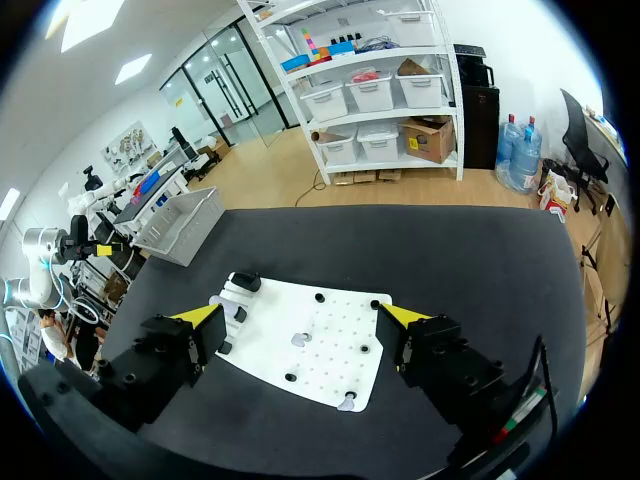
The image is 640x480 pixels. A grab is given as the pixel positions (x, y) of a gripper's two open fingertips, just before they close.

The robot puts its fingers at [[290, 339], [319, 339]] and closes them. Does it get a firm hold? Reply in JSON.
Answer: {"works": true}

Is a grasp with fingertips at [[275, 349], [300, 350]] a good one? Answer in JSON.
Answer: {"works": false, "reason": "finger_hits_object"}

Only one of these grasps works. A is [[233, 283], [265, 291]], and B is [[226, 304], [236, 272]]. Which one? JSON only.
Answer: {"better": "A", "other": "slips"}

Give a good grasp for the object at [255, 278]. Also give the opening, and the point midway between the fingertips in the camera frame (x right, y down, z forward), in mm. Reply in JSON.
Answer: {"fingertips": [[249, 303], [257, 269]], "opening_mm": 68, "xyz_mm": [-92, 90, 346]}

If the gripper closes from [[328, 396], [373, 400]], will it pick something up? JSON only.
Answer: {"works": true}

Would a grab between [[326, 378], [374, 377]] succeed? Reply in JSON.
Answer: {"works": false, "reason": "misses"}

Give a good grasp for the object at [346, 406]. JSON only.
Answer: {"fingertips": [[334, 398], [366, 401]]}

